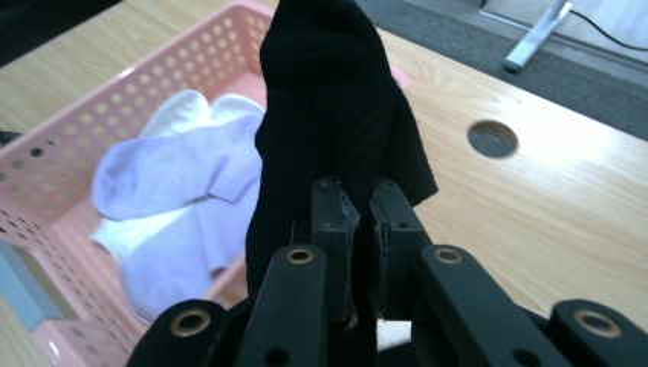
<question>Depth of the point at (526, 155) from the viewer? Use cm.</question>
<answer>Somewhere near 32.2 cm.</answer>
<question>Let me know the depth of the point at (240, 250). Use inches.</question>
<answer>The camera is 10.7 in from the point at (240, 250).</answer>
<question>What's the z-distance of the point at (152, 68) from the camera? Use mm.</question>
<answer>Depth: 304 mm.</answer>
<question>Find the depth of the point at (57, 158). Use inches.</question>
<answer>Somewhere near 11.0 in.</answer>
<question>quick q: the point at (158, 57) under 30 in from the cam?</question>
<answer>Yes</answer>
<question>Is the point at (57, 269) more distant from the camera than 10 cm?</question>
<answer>Yes</answer>
